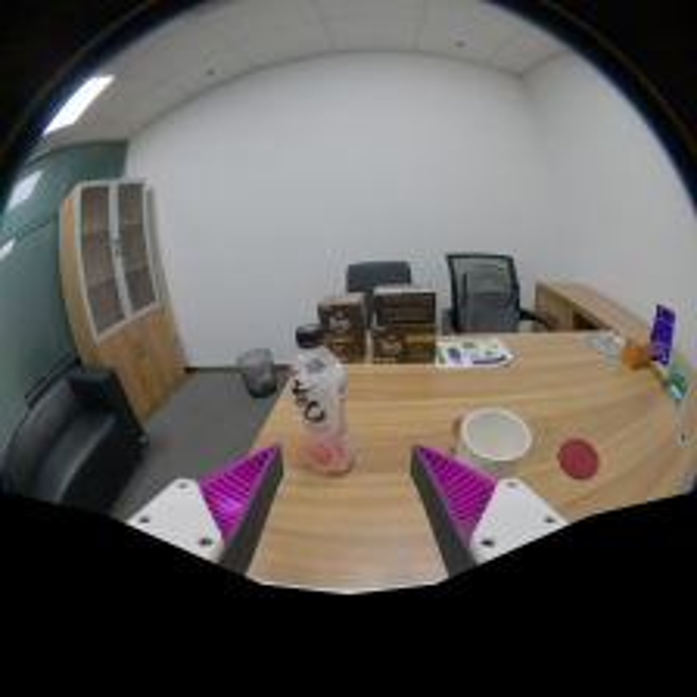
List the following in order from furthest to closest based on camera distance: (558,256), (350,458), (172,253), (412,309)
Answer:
(172,253) → (558,256) → (412,309) → (350,458)

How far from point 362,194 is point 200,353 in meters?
1.85

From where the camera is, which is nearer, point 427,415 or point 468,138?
point 427,415

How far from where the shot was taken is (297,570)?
0.22 metres

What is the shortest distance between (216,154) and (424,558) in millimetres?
2339

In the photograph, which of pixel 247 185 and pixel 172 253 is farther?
pixel 172 253

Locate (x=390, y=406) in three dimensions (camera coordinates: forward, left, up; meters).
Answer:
(0.490, -0.076, -0.108)

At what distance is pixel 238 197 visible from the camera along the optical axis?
5.256ft

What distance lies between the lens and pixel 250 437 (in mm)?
1502

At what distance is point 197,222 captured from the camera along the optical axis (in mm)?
1689

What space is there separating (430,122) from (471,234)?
0.85 metres

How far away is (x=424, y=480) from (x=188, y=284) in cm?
232.2

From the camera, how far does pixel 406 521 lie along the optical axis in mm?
272

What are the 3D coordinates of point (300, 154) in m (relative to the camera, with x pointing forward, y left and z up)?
(1.451, 0.324, 1.288)

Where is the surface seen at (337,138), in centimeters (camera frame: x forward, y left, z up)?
(138.8, 7.4, 137.0)

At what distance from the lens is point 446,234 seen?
1.61 meters

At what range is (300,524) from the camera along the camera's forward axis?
281mm

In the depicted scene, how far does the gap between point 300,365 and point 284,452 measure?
0.19 meters

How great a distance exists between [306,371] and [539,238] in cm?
205.1

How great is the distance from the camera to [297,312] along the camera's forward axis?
1939 millimetres

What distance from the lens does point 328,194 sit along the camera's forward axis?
1.57m

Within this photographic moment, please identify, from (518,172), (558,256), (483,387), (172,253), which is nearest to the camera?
(483,387)
